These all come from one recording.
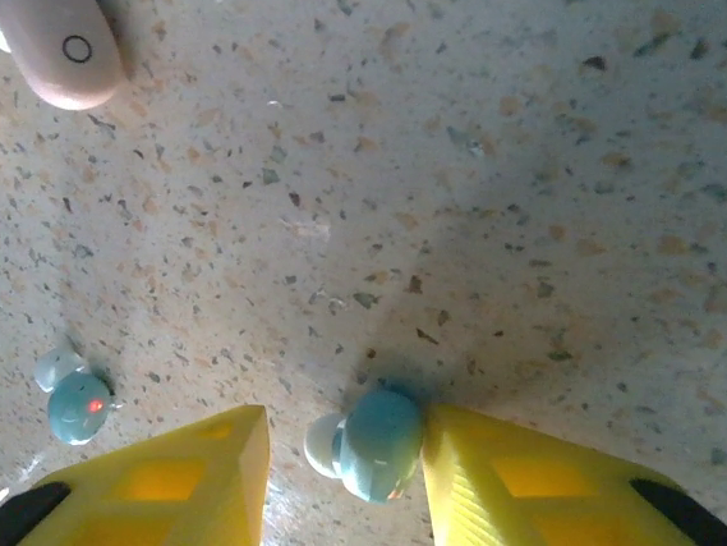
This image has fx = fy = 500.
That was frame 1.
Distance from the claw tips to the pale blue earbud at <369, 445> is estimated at 1.0 centimeters.
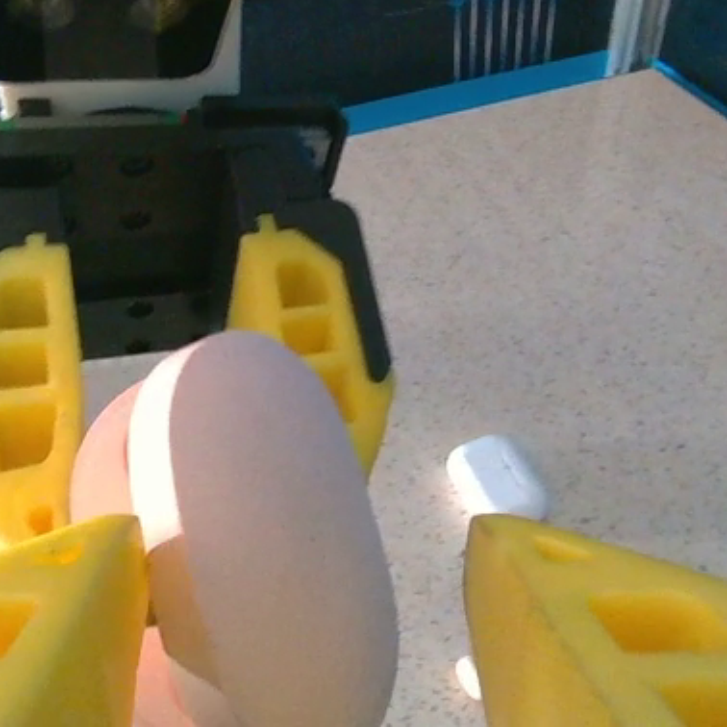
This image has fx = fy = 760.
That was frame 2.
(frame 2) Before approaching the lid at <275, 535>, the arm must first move 0.4 centimeters left and 0.3 centimeters up.
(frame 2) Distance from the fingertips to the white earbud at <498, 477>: 37.0 centimeters.
